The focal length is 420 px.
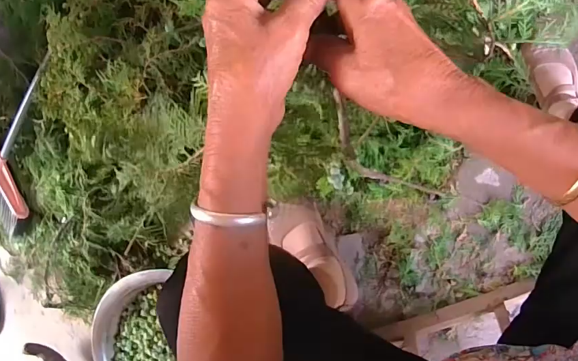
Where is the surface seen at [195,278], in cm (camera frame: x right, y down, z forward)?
(-6.0, 6.3, 26.2)

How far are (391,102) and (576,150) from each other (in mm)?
112

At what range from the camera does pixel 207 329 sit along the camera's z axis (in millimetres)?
257

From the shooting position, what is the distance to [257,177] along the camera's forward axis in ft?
0.84

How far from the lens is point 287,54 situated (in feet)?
0.77

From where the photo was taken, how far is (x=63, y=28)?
0.56 meters

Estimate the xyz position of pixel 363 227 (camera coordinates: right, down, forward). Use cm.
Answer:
(12.8, 8.3, 72.6)

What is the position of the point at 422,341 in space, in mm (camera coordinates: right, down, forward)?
(233, 296, 690)

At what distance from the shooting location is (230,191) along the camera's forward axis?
252 millimetres

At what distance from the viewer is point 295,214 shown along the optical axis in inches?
28.06

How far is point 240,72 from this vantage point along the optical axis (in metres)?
0.23

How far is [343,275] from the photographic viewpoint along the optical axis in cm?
66.3

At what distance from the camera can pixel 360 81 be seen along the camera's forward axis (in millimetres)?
238

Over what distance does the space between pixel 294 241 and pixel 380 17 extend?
0.52 meters
